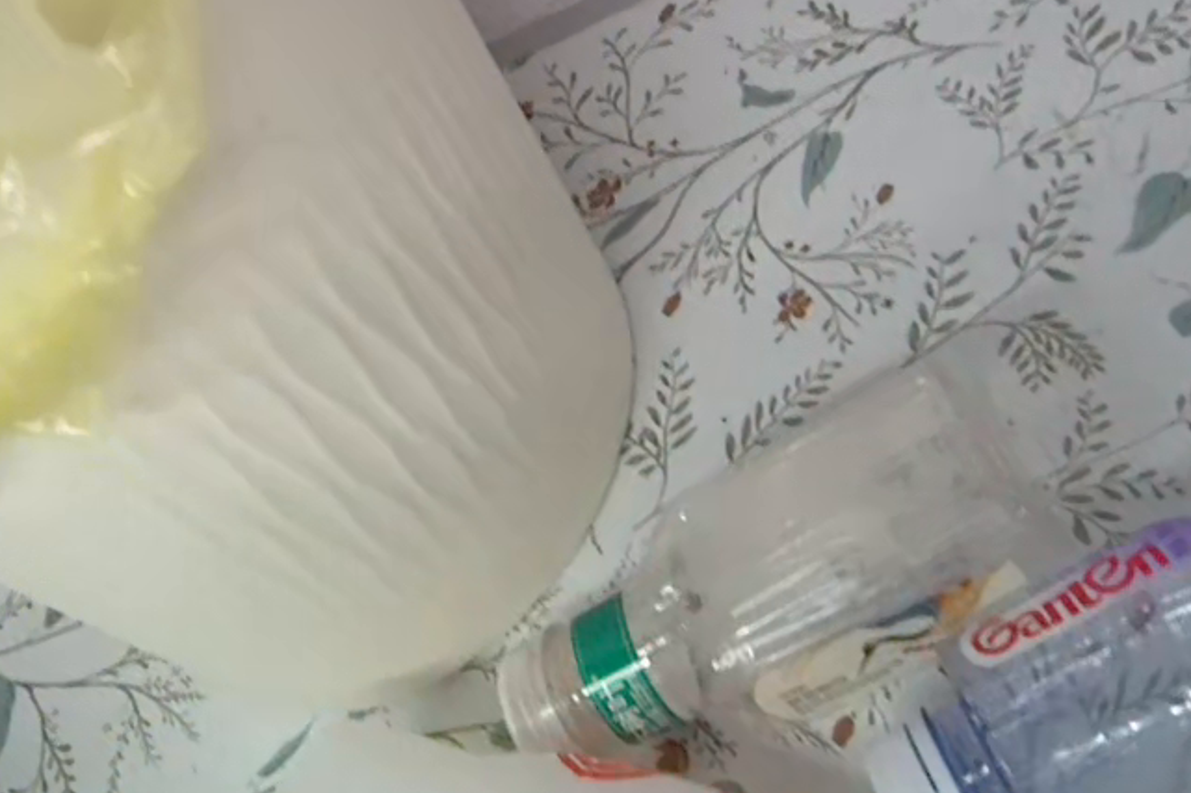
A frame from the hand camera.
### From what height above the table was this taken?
It's 36 centimetres up.

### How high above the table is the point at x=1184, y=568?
Its height is 5 centimetres.

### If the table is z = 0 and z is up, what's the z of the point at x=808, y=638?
Its height is 5 centimetres.

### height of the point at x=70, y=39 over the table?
It's 26 centimetres up.

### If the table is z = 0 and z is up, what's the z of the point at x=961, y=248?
It's 0 centimetres up.

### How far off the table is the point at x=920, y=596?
Its height is 5 centimetres.

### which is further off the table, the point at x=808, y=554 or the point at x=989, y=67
It's the point at x=808, y=554.

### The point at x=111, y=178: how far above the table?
Its height is 24 centimetres.

